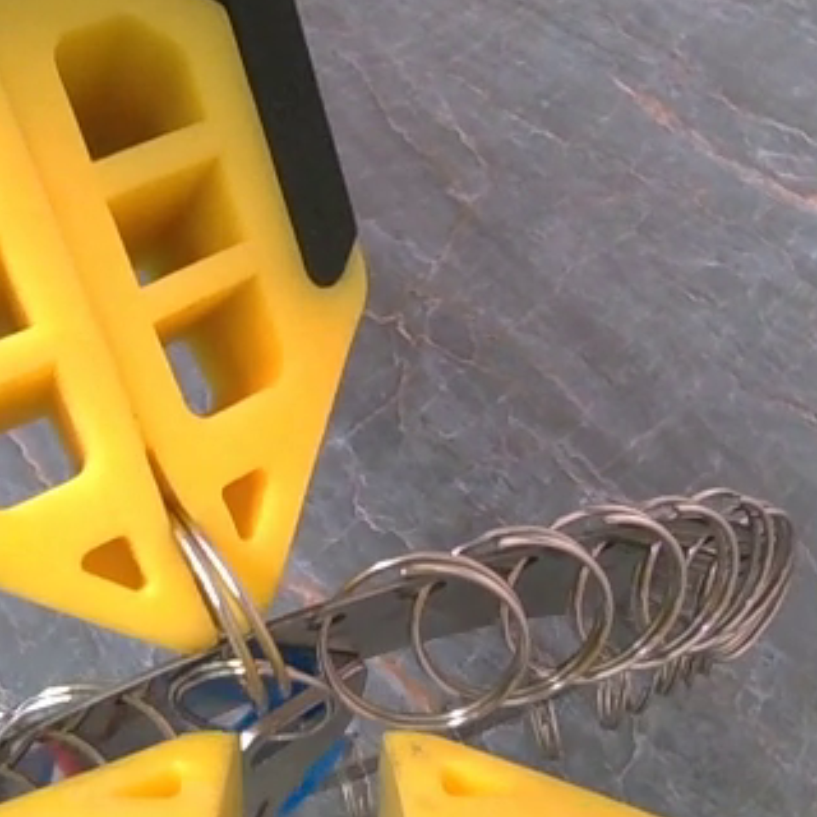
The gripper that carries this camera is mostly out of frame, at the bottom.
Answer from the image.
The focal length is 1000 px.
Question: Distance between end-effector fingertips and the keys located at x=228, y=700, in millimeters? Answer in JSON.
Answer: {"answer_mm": 20}

